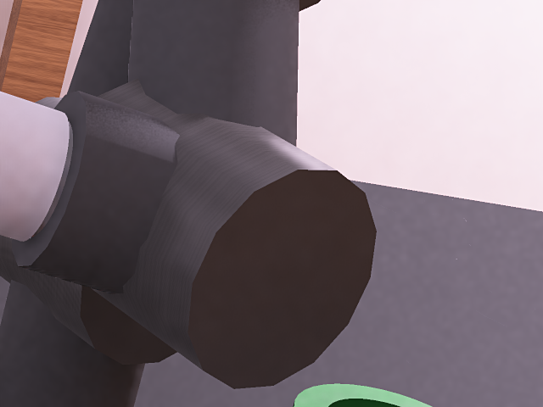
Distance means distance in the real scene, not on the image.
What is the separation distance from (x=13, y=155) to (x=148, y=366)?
0.43 m

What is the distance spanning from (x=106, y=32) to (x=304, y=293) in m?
0.18

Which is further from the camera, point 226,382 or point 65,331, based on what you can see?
point 65,331

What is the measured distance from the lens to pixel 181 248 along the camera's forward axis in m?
0.73

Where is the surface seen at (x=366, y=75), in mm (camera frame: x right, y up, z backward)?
(189, 257, -3866)

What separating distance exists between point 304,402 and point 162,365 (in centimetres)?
10.3

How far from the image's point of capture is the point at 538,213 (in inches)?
67.14

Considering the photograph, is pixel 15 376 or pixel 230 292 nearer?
pixel 230 292

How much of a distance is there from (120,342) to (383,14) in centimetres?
299.0

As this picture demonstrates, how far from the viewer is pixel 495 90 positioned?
3782 mm

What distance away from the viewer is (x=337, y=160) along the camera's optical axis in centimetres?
392.2

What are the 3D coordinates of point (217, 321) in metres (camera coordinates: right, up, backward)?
(-0.021, -0.045, -0.743)

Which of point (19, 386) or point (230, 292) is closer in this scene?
point (230, 292)

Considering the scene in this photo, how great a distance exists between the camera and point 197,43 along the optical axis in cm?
79.7

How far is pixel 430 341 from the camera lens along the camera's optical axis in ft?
4.32

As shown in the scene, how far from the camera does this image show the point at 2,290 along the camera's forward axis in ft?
3.93

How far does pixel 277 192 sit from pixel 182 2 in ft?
0.38

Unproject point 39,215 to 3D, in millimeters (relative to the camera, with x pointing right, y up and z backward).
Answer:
(-89, -5, -743)

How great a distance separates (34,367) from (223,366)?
178mm

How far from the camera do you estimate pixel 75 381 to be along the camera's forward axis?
90.7cm

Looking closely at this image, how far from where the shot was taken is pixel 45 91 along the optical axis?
13.211ft
